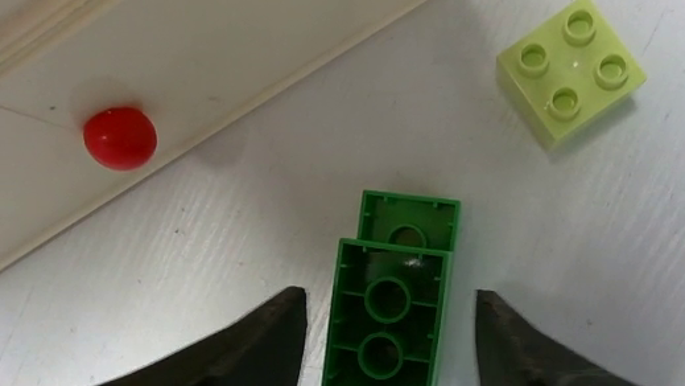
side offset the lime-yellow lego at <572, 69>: 53 mm right
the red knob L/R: left
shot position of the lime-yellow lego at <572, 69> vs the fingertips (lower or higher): higher
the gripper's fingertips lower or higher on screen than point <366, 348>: higher
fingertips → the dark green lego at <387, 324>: 7 mm
